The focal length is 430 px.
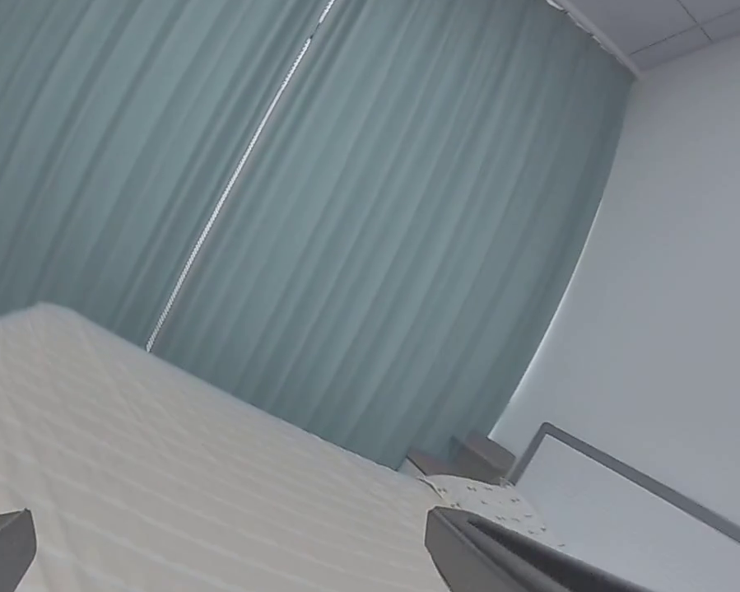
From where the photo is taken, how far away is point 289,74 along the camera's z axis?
1.696m

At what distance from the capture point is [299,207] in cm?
176.5

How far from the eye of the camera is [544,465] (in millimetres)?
1771

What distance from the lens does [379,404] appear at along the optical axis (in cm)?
196.8

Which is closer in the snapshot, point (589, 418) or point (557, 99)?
point (589, 418)

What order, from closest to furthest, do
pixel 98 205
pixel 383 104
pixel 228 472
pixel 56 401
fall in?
pixel 56 401, pixel 228 472, pixel 98 205, pixel 383 104

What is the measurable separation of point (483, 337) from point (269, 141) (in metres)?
1.329

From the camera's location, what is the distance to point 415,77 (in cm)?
188.9

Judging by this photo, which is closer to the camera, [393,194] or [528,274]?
[393,194]

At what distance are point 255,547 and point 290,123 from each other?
1.582 meters

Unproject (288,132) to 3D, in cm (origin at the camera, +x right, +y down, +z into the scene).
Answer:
(-31.3, -68.8, 171.9)

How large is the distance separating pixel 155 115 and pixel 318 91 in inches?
27.47

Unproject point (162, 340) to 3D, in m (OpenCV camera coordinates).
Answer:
(-0.844, 0.186, 1.613)

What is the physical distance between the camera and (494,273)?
6.892ft

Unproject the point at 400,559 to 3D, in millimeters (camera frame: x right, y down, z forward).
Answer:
(101, 595, 911)

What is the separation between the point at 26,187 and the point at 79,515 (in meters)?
1.561

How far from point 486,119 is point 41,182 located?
2028 millimetres

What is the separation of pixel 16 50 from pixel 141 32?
580 millimetres

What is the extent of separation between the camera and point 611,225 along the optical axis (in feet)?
7.055

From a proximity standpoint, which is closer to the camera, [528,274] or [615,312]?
[615,312]

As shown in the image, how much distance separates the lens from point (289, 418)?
1.826 metres

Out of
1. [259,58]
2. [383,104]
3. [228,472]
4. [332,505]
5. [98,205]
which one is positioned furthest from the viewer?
[383,104]

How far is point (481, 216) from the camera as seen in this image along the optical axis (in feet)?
6.725
